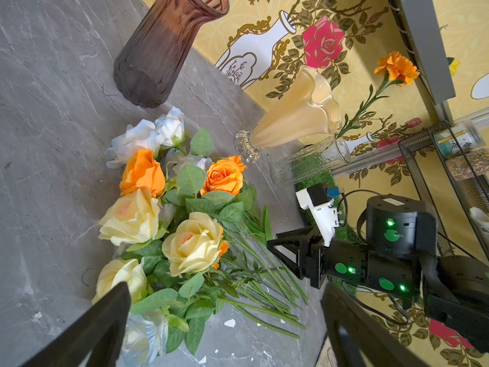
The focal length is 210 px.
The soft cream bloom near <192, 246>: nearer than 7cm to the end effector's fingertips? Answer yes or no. no
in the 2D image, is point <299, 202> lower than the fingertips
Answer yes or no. No.
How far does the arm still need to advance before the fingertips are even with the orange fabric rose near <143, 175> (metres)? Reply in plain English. Counting only the direction the gripper points, the orange fabric rose near <143, 175> is ahead of the jaw tips by 0.183m.
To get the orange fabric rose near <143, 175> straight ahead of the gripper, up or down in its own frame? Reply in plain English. To aim directly at the orange fabric rose near <143, 175>, the end effector must shift, in its own frame, down.
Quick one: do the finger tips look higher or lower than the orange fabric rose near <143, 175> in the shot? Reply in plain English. In the shot, the finger tips appear lower than the orange fabric rose near <143, 175>.
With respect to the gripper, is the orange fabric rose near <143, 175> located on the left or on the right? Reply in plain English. In the photo, the orange fabric rose near <143, 175> is found to the left of the gripper.
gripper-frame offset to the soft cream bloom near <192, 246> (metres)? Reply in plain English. The TCP reaches the soft cream bloom near <192, 246> after a tool-frame translation of 0.039m to the left, 0.101m down and 0.133m forward.
